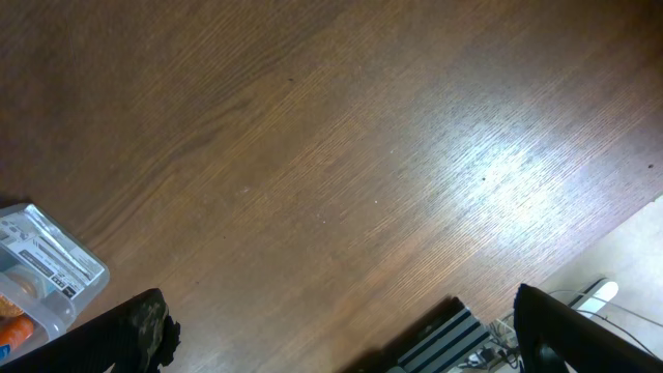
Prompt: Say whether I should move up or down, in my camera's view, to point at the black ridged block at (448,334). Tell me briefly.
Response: Down, toward the black ridged block at (448,334).

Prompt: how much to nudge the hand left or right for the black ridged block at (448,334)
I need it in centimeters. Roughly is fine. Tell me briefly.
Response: Around 14 centimeters to the right.

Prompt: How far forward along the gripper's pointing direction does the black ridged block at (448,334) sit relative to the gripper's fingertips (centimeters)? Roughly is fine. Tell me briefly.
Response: 21 centimeters forward.

